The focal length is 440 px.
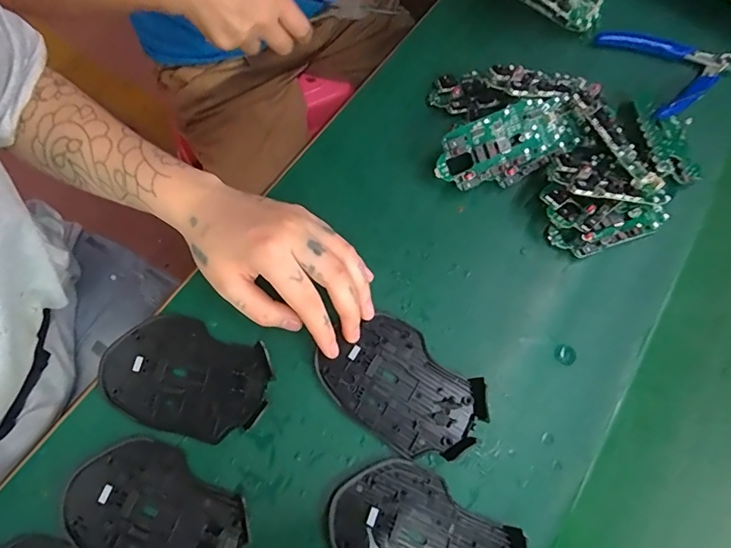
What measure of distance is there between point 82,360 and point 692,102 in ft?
1.98

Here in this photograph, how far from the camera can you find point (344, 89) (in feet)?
2.52

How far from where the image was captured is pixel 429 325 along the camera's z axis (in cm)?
32.7

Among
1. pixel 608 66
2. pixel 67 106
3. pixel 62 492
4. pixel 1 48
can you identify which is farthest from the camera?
pixel 608 66

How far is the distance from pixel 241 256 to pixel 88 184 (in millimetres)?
161

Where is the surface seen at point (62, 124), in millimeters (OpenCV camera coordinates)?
(-233, -115, 318)

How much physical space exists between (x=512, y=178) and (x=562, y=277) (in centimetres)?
8.7

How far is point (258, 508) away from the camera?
10.76 inches

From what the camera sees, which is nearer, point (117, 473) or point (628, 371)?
point (117, 473)

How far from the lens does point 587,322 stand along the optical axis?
34.3 cm

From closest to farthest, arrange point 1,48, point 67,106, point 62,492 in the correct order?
point 62,492
point 1,48
point 67,106

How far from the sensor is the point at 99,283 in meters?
0.43

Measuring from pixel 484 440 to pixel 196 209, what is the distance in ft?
0.83

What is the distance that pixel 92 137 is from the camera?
32.0cm

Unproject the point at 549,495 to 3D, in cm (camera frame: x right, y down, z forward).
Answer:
(11.6, 14.2, 29.9)

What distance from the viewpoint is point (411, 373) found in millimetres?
313

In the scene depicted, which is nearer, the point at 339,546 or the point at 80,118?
the point at 339,546

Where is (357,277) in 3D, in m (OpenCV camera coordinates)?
(-0.006, 0.002, 0.305)

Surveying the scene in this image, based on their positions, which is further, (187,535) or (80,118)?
(80,118)

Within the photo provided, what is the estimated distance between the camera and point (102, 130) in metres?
0.33

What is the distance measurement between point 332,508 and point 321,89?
26.82 inches

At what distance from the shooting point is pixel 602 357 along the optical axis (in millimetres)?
334

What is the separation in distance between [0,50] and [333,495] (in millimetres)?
381
